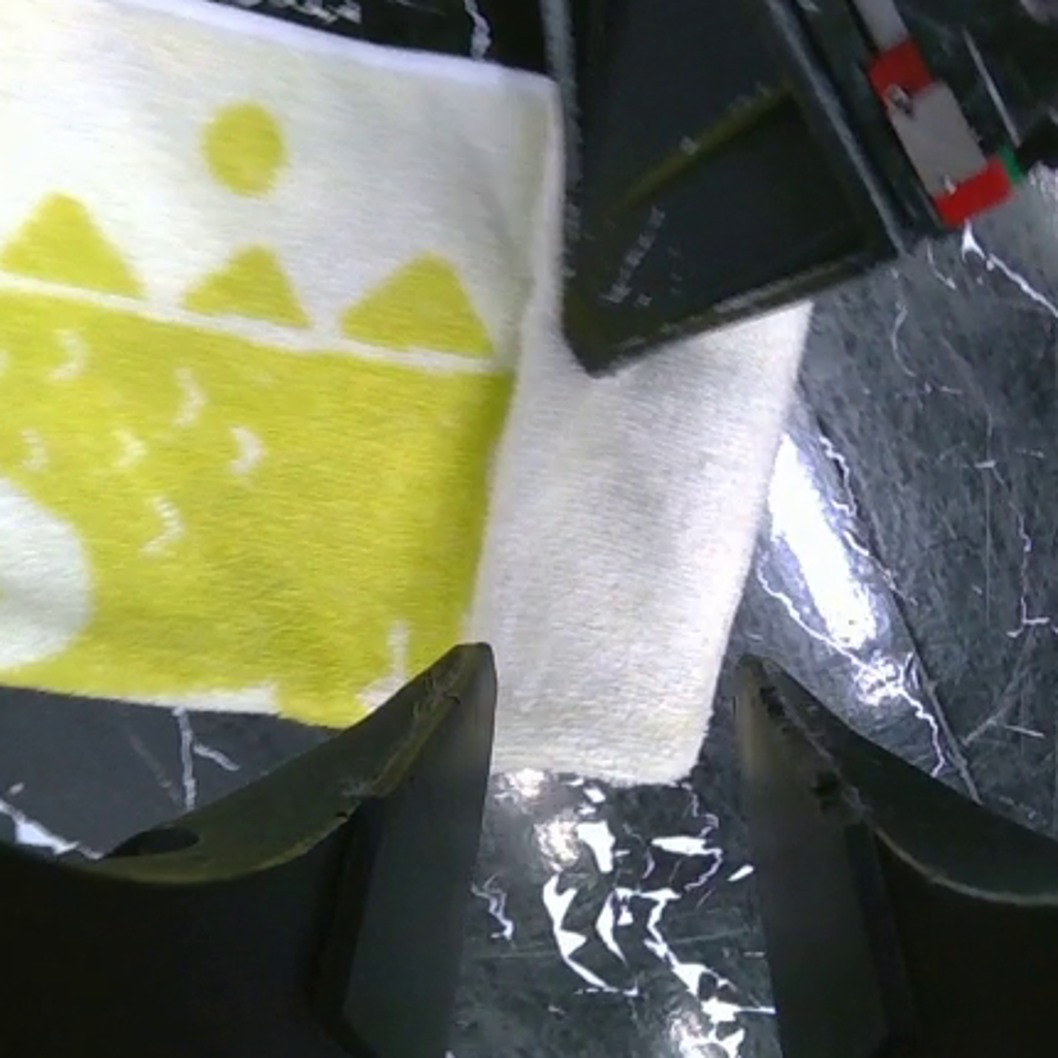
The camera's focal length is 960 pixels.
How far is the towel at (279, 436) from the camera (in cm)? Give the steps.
Physical size ≈ 13.1 cm
Endpoints: (234, 710), (345, 40)
Size in the image = √((345 - 234)² + (710 - 40)²) = 679 px
Distance = focal length × physical size / size in the image = 960 × 13.1 / 679 = 18.5 cm
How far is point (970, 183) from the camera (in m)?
0.101
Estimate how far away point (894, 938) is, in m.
0.066
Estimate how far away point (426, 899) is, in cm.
10.5
